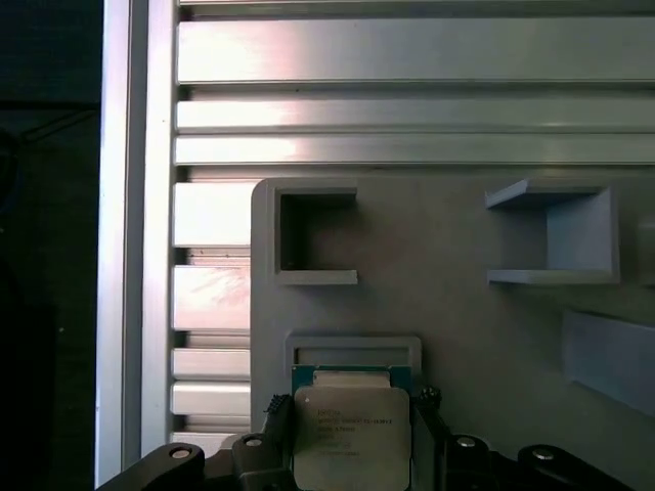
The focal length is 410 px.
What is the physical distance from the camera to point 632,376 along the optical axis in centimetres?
14.1

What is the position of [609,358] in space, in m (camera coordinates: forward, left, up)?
(0.153, -0.108, -0.041)

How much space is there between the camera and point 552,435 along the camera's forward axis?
0.180m

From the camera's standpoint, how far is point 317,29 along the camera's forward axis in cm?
19.4

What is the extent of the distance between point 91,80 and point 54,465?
1000 millimetres

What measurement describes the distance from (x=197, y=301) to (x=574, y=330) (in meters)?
0.171

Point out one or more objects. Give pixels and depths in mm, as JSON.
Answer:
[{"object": "cpu", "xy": [350, 443], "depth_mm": 143}, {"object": "tray", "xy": [461, 318], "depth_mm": 183}]

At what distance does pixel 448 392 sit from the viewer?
182 mm

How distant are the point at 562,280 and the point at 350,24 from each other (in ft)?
0.487

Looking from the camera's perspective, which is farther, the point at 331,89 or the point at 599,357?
the point at 331,89

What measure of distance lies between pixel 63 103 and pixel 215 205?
913mm

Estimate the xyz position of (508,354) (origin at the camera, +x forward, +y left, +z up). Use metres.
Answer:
(0.182, -0.082, -0.047)

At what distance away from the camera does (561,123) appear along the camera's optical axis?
19.0 cm

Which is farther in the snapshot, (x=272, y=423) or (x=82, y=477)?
(x=82, y=477)

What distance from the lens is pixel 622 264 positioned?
0.594ft

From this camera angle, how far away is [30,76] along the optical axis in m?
1.057

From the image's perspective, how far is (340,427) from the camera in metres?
0.145
